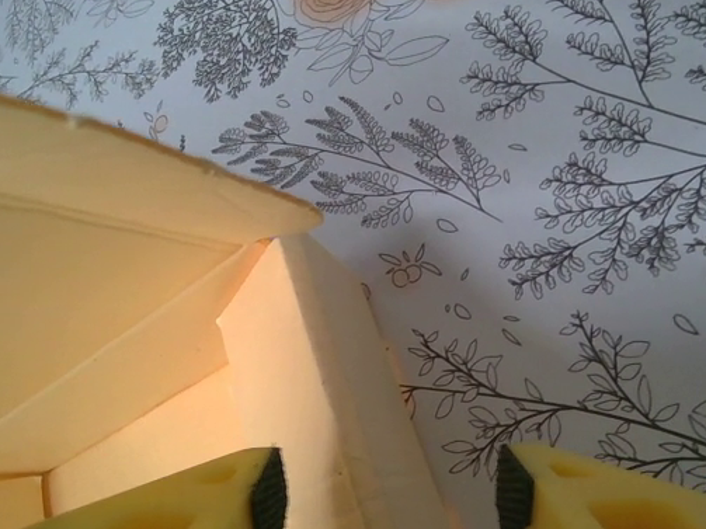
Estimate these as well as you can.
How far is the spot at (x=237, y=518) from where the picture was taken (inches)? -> About 2.7 in from the camera.
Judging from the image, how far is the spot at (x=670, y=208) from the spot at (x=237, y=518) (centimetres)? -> approx 10.7 cm
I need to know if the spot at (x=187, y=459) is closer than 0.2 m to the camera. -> yes
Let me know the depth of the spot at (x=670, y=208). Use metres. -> Looks like 0.118 m.
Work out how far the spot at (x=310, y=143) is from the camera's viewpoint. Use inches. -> The spot at (x=310, y=143) sits about 7.0 in away.
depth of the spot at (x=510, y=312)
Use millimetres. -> The depth is 132 mm.
